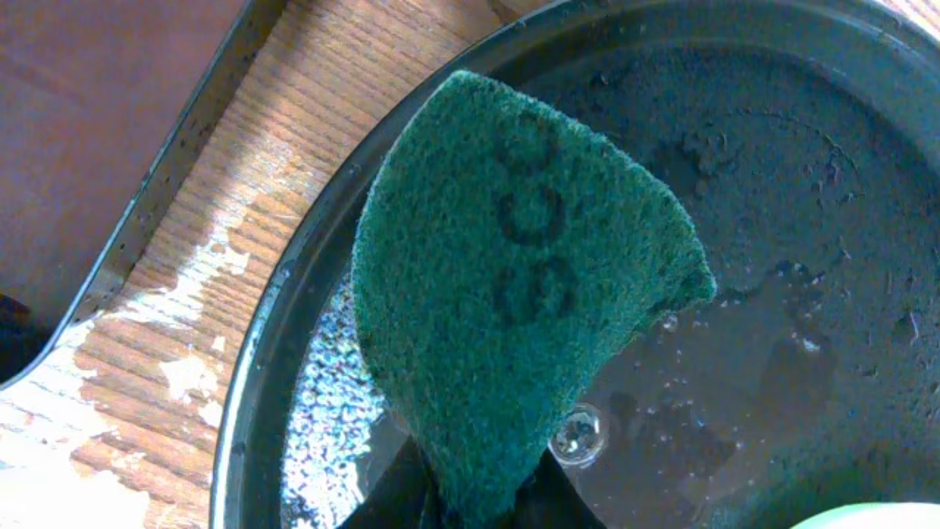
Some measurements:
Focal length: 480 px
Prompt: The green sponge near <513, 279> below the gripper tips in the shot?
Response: No.

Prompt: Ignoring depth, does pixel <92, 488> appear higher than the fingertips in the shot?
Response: No.

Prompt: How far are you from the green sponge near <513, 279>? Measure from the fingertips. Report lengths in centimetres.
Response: 4.1cm.

